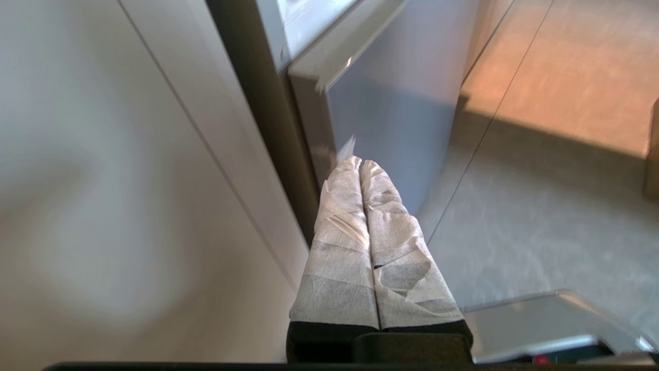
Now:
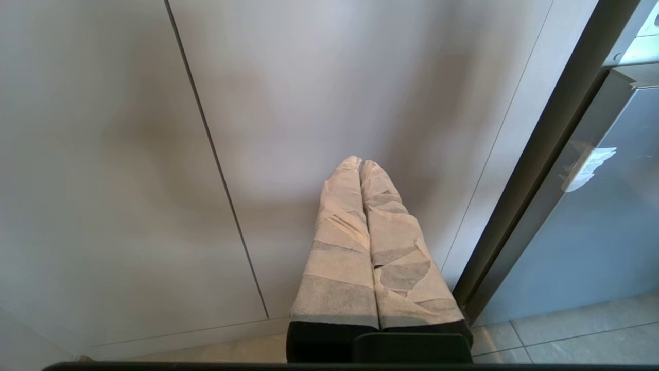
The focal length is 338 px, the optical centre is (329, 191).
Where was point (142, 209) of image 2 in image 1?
out of view
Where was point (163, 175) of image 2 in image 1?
out of view
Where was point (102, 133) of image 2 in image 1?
out of view
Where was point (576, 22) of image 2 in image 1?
out of view
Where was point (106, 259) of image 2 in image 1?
out of view
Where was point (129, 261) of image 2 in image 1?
out of view
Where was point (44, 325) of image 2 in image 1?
out of view
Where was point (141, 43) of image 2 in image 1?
out of view
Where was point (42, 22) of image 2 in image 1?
out of view
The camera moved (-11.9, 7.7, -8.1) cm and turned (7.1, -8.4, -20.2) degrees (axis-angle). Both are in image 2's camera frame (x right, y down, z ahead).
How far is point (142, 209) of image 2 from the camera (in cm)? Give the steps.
In image 1: out of view, so can't triangulate
Depth by eye ~ 52.1 cm
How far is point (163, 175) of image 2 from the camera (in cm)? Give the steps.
In image 1: out of view, so can't triangulate
Depth by eye ~ 48.3 cm
